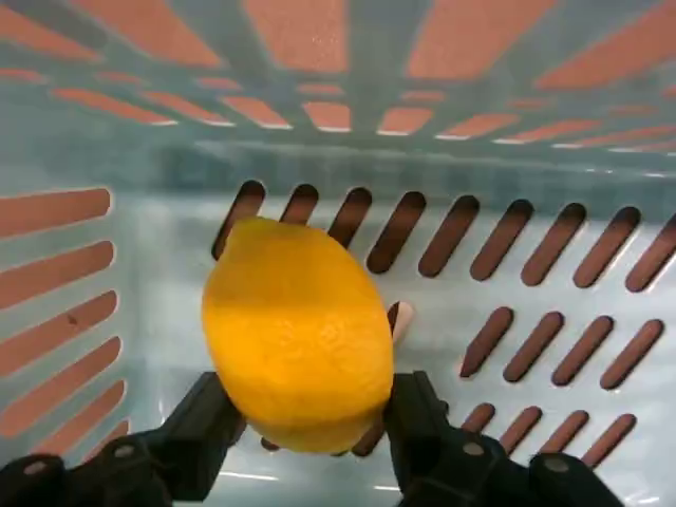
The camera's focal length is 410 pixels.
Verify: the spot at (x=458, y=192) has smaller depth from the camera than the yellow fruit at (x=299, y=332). no
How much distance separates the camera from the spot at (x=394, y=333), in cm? 18.0
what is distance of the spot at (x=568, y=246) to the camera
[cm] 16.8
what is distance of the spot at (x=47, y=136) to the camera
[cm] 11.7
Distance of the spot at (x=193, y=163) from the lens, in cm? 16.4
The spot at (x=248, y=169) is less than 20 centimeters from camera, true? yes
